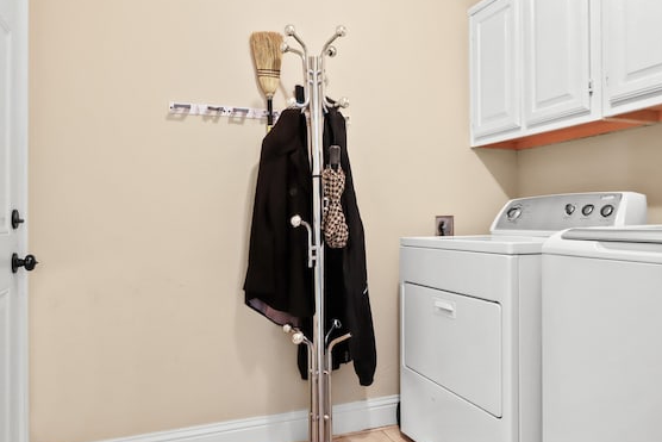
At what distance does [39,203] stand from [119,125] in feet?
1.35

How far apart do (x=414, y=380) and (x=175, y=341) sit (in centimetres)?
103

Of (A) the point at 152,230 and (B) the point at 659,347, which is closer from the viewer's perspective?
(B) the point at 659,347

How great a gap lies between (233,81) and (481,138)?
1254 millimetres

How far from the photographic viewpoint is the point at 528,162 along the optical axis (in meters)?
2.58

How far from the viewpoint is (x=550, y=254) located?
4.91 ft

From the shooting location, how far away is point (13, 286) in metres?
1.66

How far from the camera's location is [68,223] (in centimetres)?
189

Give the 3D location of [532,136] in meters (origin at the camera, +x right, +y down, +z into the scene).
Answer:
(0.97, -0.41, 2.32)

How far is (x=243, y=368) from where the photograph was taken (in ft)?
7.02

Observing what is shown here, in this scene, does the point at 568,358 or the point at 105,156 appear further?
the point at 105,156

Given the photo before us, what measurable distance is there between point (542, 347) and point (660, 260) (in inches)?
20.7

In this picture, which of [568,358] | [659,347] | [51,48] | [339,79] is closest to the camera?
[659,347]

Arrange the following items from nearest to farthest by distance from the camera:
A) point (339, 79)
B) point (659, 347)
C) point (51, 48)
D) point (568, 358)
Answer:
point (659, 347)
point (568, 358)
point (51, 48)
point (339, 79)

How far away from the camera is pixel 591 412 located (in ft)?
4.47

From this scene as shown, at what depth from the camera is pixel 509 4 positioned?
2208mm

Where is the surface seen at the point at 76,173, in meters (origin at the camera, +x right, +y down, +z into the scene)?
(-0.98, -0.18, 1.90)

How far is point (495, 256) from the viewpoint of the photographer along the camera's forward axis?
1653mm

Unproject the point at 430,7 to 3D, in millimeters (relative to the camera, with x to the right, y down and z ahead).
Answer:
(505, -1083, 2442)

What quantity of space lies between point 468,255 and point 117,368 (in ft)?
4.71

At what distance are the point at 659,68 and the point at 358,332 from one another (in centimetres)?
141

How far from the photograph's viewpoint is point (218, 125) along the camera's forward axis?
2.08m

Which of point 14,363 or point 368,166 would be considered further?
point 368,166
